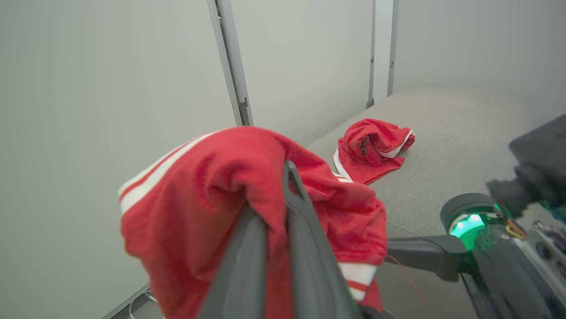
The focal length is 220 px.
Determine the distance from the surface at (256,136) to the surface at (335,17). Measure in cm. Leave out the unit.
112.1

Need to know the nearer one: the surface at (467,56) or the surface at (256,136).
surface at (256,136)

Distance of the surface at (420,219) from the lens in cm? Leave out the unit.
37.4

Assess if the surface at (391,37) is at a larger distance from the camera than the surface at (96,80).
yes

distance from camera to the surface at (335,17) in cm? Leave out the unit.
98.2

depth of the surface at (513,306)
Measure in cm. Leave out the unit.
8.7

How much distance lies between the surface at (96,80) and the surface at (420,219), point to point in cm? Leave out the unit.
71.0

